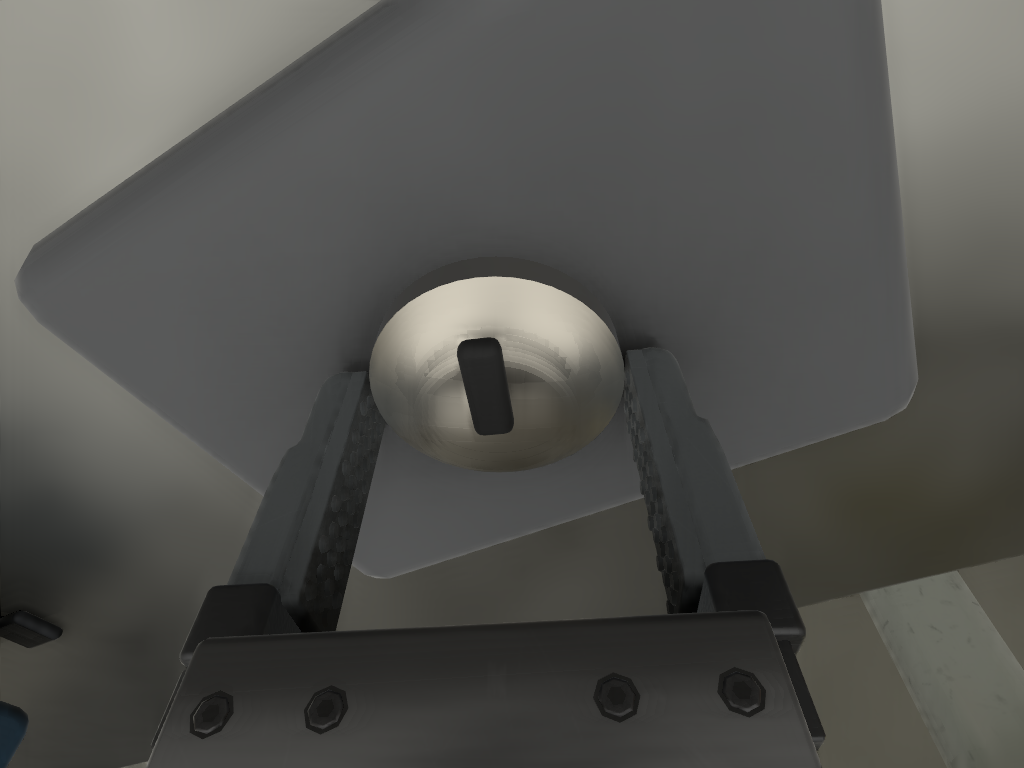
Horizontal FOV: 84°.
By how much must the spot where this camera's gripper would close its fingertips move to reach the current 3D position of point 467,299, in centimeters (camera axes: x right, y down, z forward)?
(-0.6, -1.7, -2.2)

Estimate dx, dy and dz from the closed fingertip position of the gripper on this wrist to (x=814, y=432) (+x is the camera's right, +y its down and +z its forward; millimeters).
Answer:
(81, 12, 16)

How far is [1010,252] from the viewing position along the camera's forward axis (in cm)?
18.8

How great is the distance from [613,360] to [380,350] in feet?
0.16

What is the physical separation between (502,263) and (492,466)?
0.05 meters

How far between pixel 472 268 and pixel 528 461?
4.5 centimetres

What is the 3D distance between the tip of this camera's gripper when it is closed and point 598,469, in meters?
0.04

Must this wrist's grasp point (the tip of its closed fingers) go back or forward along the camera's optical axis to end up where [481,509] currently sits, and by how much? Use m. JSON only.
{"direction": "forward", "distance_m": 0.036}

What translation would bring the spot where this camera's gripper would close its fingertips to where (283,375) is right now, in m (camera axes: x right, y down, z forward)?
(-0.051, -0.003, 0.003)

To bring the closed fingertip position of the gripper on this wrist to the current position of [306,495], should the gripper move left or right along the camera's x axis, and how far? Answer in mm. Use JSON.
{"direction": "left", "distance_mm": 33}

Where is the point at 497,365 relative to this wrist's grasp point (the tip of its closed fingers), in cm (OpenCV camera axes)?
(0.0, -0.4, -2.9)

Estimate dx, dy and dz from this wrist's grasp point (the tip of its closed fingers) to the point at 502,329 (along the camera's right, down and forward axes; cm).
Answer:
(0.1, -1.1, -2.2)

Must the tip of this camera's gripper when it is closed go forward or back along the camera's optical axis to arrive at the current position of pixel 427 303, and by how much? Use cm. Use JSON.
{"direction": "back", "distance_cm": 2.0}

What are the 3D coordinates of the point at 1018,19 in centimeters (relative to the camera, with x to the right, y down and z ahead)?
(13.0, -9.3, 14.5)

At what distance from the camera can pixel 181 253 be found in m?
0.11

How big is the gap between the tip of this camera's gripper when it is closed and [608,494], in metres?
0.05

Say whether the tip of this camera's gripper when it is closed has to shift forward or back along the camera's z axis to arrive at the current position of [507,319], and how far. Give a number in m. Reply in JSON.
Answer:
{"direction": "back", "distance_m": 0.022}

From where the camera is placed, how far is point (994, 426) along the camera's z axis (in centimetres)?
24.0

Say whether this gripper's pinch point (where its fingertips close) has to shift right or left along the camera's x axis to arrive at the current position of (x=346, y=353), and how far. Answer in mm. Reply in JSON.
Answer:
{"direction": "left", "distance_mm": 35}

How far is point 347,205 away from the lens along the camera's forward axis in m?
0.11
